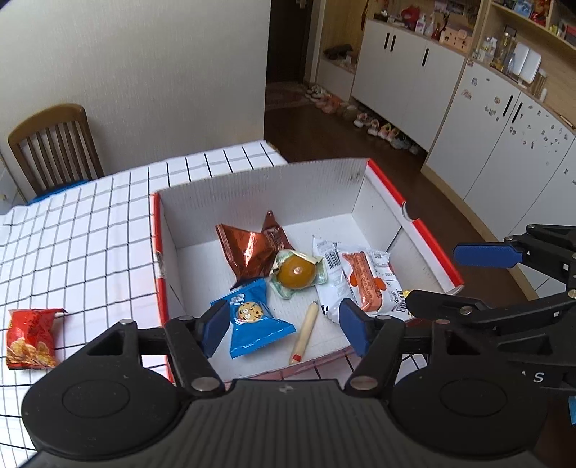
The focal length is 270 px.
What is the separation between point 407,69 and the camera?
5.039 feet

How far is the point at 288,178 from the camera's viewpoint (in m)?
0.331

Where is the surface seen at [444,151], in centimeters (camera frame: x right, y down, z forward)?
(109.8, -60.8, 154.4)

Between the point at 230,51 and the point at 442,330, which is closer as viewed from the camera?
the point at 442,330

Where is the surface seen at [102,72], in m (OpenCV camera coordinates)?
(-0.701, -0.643, 0.700)

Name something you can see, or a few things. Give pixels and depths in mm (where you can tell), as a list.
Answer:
- counter (90, 234): 356 mm
- red bag (31, 338)
- box (259, 187): 325 mm

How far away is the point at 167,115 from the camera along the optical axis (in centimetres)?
99.4

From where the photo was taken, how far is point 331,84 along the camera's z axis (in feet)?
7.936

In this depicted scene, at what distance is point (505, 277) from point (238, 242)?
1759mm

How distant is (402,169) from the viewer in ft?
6.010

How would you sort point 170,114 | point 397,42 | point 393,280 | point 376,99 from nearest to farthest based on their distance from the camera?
1. point 393,280
2. point 170,114
3. point 397,42
4. point 376,99

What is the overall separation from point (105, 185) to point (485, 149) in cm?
183.3

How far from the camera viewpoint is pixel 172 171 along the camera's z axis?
460 mm

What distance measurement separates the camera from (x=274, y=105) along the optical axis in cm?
229.9

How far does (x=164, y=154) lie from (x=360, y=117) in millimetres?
1726

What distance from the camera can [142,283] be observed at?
0.319m

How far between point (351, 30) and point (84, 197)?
9.674ft

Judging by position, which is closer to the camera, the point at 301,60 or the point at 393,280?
the point at 393,280
